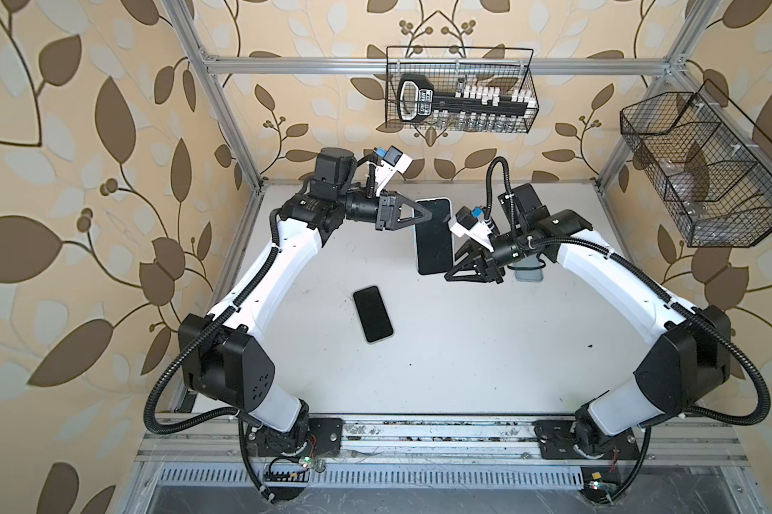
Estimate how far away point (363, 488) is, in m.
0.703
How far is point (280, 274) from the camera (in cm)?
48.9
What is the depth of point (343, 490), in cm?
70.1
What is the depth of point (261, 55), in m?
0.938
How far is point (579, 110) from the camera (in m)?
1.044
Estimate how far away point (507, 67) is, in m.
0.920
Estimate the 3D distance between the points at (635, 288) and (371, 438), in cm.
60.1
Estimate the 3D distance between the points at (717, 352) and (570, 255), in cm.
20.2
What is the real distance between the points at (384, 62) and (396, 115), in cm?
15.0
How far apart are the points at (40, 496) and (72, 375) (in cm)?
16.8
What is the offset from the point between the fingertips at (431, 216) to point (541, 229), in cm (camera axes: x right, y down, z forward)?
16.8, 2.2, -8.7
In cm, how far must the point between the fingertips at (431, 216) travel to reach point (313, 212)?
21.8
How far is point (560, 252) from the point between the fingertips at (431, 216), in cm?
22.6
